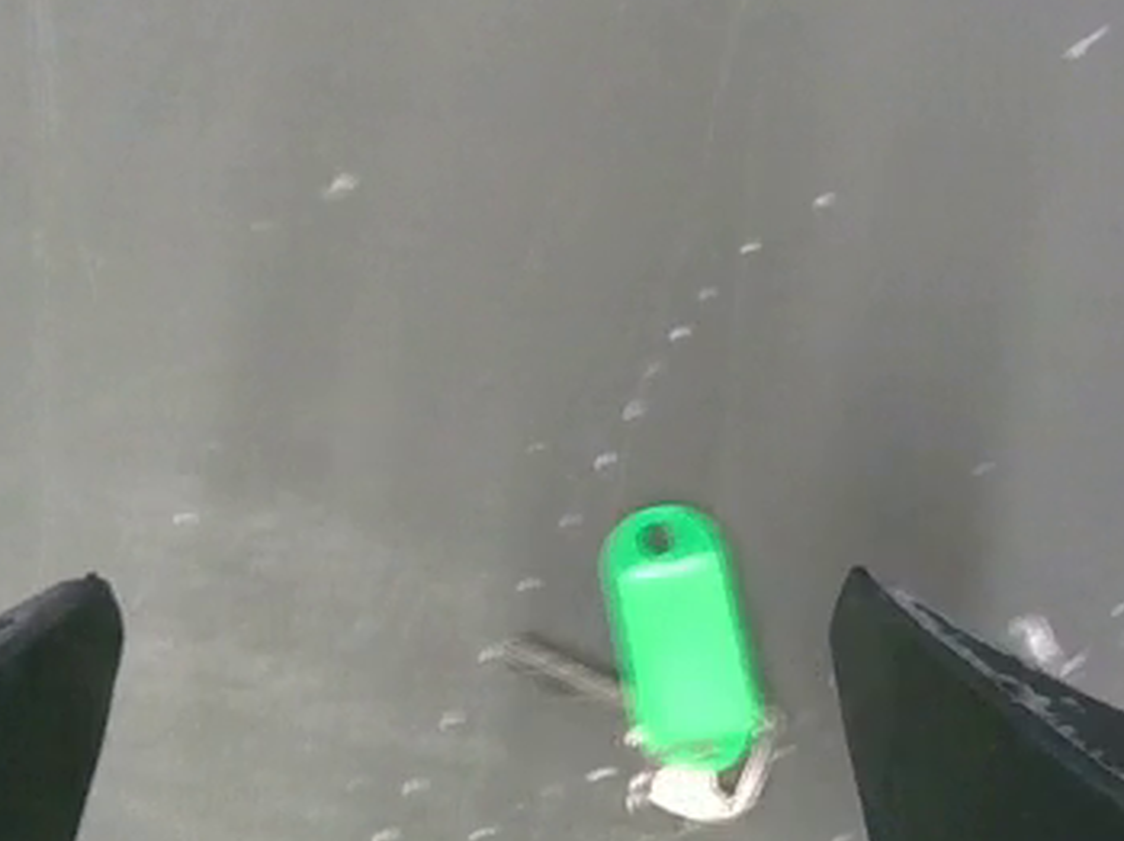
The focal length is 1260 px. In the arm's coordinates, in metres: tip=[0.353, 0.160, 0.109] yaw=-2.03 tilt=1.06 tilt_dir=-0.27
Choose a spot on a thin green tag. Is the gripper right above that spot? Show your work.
Thin green tag: pixel (669, 569)
Going straight down, the gripper lands at: (635, 613)
Gap right in the picture: about 0.007 m
Gap up in the picture: about 0.008 m
Picture right, in the arm's axes = (cos(yaw), sin(yaw)) = (cos(-2.03), sin(-2.03)) = (-0.443, -0.896)
Picture up, in the arm's axes = (-sin(yaw), cos(yaw)) = (0.896, -0.443)
Move = gap right * picture right + gap up * picture up = 0.007 * (-0.443, -0.896) + 0.008 * (0.896, -0.443) = (0.004, -0.010) m
New position = tip + move = (0.353, 0.160) + (0.004, -0.010) = (0.357, 0.150) m
Distance to move = sqrt(0.004^2 + (-0.010)^2) = 0.011 m
Lined up (within 0.02 m)? 0.011 < 0.02, so yes
